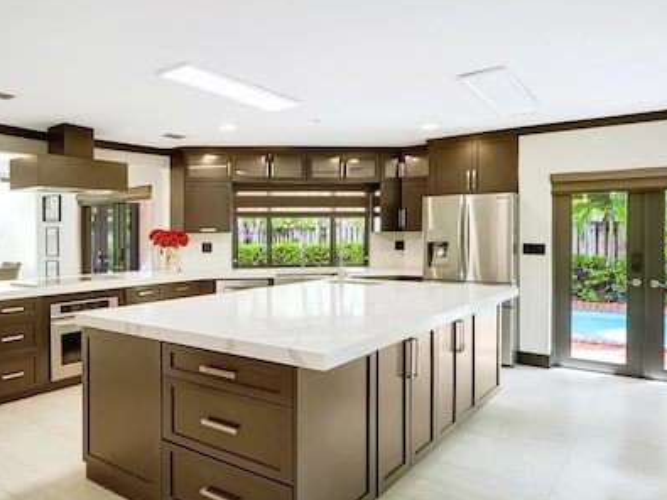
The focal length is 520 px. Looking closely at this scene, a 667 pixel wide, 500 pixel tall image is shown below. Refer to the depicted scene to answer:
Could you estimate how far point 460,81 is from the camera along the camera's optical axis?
379 cm

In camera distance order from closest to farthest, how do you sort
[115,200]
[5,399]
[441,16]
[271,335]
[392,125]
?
[271,335]
[441,16]
[5,399]
[392,125]
[115,200]

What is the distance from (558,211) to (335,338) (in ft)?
13.8

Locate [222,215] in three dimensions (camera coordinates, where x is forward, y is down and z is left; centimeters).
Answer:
(620, -42, 137)

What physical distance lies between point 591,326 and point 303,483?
4395 mm

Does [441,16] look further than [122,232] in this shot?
No

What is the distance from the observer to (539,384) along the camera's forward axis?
497 centimetres

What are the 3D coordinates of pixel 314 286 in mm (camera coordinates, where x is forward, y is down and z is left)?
(4090, 281, 165)

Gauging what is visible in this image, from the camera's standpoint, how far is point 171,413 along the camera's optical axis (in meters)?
2.27

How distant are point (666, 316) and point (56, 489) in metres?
5.15

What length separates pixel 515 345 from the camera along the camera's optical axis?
578 cm

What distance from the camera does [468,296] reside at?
362 cm

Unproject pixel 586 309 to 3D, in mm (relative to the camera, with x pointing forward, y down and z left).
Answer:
(5570, 583, -2414)

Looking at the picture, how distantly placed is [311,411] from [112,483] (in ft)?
4.08

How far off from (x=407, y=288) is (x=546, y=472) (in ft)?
4.82

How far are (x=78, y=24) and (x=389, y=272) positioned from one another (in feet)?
15.0

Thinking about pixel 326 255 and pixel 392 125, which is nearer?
pixel 392 125

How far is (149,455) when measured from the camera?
92.5 inches

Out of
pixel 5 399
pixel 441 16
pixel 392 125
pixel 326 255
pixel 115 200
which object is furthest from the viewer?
pixel 115 200

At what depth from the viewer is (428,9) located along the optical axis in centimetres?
255

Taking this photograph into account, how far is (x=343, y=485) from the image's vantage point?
7.54ft

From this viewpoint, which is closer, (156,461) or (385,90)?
(156,461)

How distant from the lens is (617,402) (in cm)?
449
